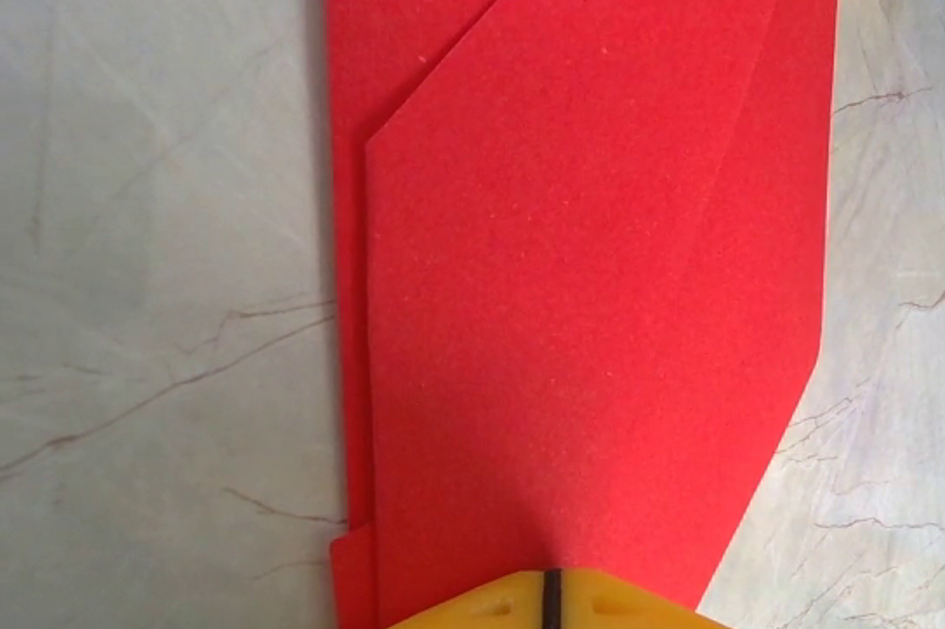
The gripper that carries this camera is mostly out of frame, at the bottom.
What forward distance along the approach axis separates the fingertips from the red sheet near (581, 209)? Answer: 1.9cm.
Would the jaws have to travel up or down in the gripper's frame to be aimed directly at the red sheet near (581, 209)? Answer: Up.
